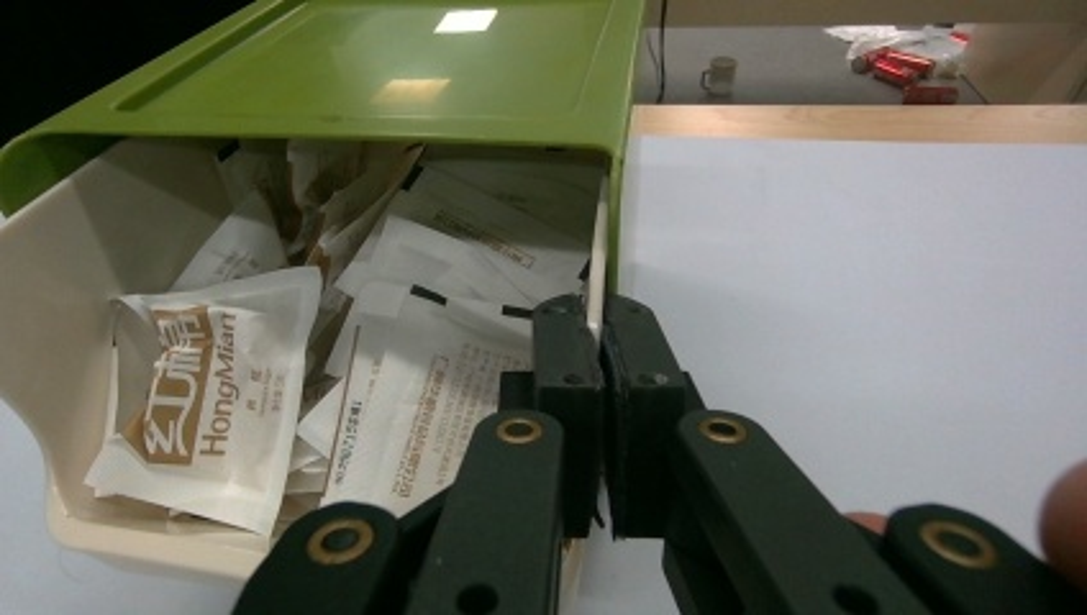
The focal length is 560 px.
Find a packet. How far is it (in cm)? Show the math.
Pixel: (193, 454)
Edges: (180, 510), (222, 286)
Apparent size = sqrt((222 - 180)**2 + (510 - 286)**2) = 228 px
True size ~ 5.2 cm
Distance = focal length * true size / apparent size = 560 * 5.2 / 228 = 12.8 cm
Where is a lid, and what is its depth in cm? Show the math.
Pixel: (508, 70)
Edges: (59, 113), (631, 60)
Apparent size = sqrt((631 - 59)**2 + (113 - 60)**2) = 574 px
True size ~ 14.0 cm
Distance = focal length * true size / apparent size = 560 * 14.0 / 574 = 13.7 cm
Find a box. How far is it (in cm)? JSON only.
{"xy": [329, 70], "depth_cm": 14.5}
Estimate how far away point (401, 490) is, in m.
0.119
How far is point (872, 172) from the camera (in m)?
0.312
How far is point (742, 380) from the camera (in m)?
0.220
